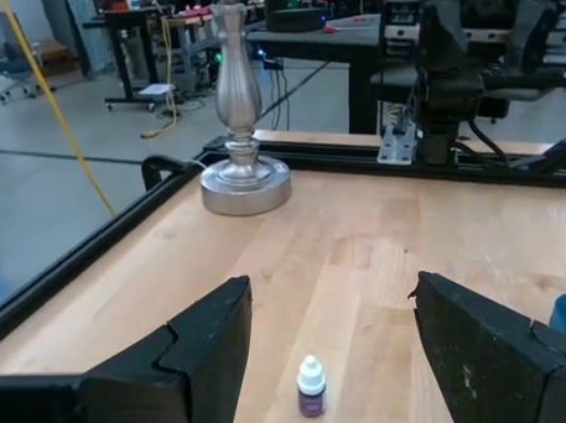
Measure how far the tiny bottle at column 310, row 370 sits above or below the gripper's centerline in the wrist view. Give it in cm. Answer in a sentence.
Answer:
Moving 13.3 cm down aligns it.
Give the along-axis distance from the fingertip plane to the tiny bottle at column 310, row 370. Give it in cm. Tell me briefly.
Answer:
Still 11.8 cm.
